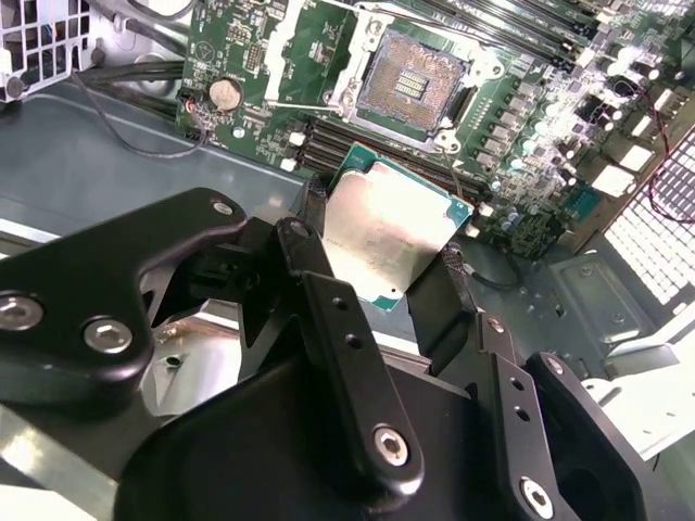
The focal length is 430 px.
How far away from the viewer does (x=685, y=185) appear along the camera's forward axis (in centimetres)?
25.2

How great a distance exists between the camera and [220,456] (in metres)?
0.060

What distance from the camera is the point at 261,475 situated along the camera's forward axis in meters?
0.060

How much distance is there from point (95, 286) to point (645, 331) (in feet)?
0.873

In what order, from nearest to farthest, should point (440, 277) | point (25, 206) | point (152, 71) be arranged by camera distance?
point (440, 277) < point (25, 206) < point (152, 71)

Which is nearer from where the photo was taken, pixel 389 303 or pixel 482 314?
pixel 482 314

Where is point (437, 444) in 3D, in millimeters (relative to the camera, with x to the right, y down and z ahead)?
(16, 34, 77)

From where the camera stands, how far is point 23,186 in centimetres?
21.2

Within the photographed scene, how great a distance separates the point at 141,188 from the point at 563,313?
0.887 ft

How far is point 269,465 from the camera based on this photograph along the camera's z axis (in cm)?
6.2

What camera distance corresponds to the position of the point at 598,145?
300 mm

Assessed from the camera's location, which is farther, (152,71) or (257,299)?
(152,71)

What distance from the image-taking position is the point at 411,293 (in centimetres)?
15.8

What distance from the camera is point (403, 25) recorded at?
0.854ft

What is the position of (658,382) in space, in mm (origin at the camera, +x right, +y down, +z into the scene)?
(165, 66, 225)

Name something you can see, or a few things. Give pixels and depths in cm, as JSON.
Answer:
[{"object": "cover", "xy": [285, 42], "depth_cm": 27.0}, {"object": "cpu", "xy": [392, 223], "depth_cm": 14.5}]

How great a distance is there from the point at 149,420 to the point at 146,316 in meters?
0.017

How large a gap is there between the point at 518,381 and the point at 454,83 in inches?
9.15
